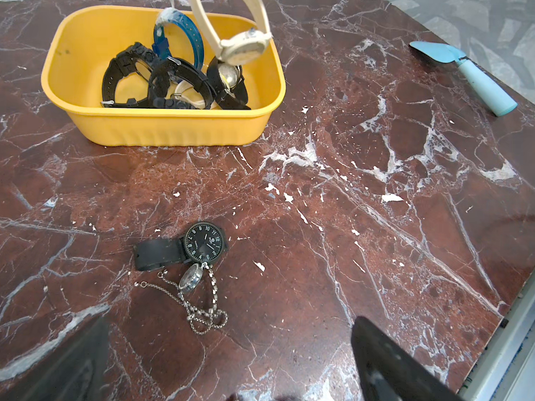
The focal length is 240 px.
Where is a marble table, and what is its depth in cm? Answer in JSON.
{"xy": [1, 203], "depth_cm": 23.6}
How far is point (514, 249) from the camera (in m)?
0.289
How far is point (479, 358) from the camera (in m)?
0.229
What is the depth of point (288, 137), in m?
0.322
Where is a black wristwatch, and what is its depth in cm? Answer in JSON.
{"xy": [188, 248], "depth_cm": 22.7}
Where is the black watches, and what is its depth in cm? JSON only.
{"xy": [157, 80], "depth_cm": 28.1}
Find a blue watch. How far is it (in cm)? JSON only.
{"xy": [188, 29], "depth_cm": 28.0}
